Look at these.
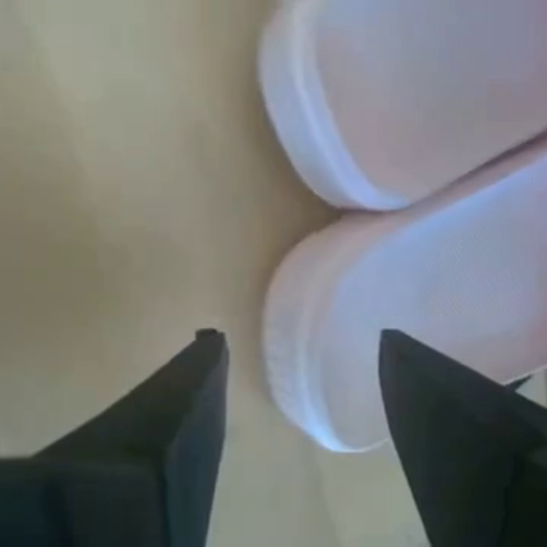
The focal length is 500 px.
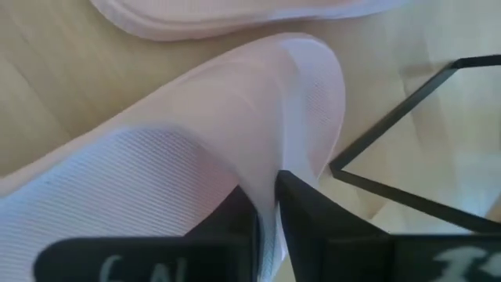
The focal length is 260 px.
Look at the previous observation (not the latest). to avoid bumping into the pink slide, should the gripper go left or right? left
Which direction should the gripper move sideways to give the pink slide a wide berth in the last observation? right
